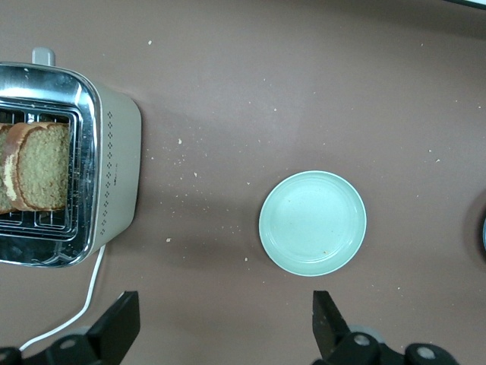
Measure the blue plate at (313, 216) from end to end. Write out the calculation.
Actual size ≈ 19.8 cm
Opposite edges: (259, 223), (365, 223)
Apparent size = 365 - 259 = 106 px
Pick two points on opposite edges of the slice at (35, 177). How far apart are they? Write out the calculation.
Actual size ≈ 9.9 cm
Opposite edges: (35, 122), (35, 210)
Apparent size = 210 - 122 = 88 px
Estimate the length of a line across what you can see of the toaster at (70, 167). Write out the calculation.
Actual size ≈ 23.8 cm
Opposite edges: (70, 71), (70, 265)
Apparent size = 265 - 71 = 194 px
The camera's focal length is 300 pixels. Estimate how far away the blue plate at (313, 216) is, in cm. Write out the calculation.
Depth = focal length · actual size / apparent size = 300 · 19.8 / 106 = 56.0 cm
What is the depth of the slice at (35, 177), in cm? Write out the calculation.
Depth = focal length · actual size / apparent size = 300 · 9.9 / 88 = 33.8 cm
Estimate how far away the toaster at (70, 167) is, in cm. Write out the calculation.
Depth = focal length · actual size / apparent size = 300 · 23.8 / 194 = 36.8 cm
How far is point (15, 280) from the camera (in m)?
0.55
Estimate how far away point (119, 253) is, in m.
0.55
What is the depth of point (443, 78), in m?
0.54
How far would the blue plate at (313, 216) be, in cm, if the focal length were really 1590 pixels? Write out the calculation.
Depth = focal length · actual size / apparent size = 1590 · 19.8 / 106 = 297.0 cm
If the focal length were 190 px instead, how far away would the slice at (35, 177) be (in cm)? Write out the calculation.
Depth = focal length · actual size / apparent size = 190 · 9.9 / 88 = 21.4 cm
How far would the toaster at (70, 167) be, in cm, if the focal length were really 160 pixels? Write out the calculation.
Depth = focal length · actual size / apparent size = 160 · 23.8 / 194 = 19.6 cm
